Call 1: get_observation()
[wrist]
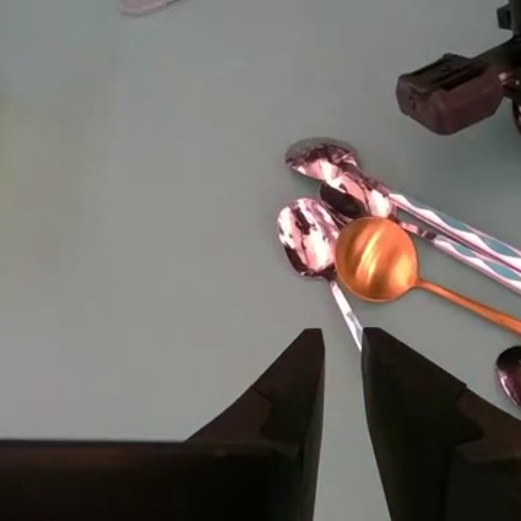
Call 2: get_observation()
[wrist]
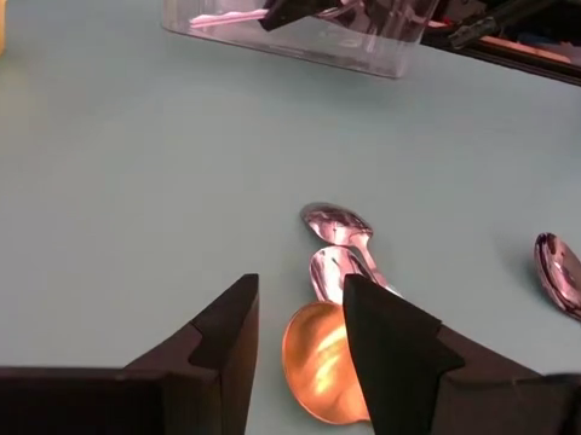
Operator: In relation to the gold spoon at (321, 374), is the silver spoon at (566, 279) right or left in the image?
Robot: right
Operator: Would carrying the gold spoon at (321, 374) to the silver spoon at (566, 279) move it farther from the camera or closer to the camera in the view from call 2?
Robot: farther
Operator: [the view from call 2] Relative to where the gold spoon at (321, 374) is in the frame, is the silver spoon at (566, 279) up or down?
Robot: up
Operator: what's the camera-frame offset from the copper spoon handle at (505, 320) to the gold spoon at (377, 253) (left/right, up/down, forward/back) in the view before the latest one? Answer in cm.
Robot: 7.1 left, then 3.7 up, then 0.4 forward
